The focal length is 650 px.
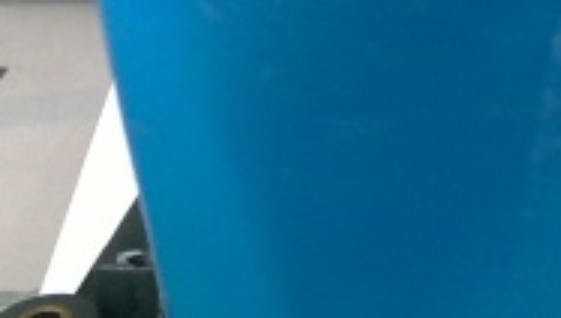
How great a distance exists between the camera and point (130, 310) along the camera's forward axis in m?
0.084

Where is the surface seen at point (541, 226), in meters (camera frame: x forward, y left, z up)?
(0.046, -0.019, -0.005)

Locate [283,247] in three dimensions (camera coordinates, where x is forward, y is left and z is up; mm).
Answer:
(49, 0, -7)

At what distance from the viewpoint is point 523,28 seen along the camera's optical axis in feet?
0.125

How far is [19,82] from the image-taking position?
1.493 metres

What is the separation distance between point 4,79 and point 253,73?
159.7cm

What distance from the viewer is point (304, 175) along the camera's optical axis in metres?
0.046

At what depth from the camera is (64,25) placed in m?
1.701

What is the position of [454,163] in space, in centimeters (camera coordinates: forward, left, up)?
(4.4, -1.2, 0.0)

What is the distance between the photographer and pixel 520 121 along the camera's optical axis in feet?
0.136

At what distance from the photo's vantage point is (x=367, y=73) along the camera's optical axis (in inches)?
1.61

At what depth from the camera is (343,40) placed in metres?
0.040

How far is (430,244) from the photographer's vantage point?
0.155ft

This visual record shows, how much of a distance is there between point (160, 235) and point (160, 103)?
0.55 inches
